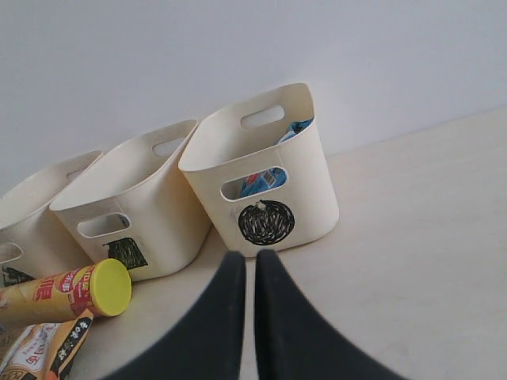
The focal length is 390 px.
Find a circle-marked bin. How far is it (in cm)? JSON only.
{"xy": [231, 148], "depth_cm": 66.0}
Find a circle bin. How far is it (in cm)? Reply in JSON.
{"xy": [37, 247], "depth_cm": 54.6}
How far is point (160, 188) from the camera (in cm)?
49.6
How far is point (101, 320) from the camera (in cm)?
51.4
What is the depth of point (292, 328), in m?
0.076
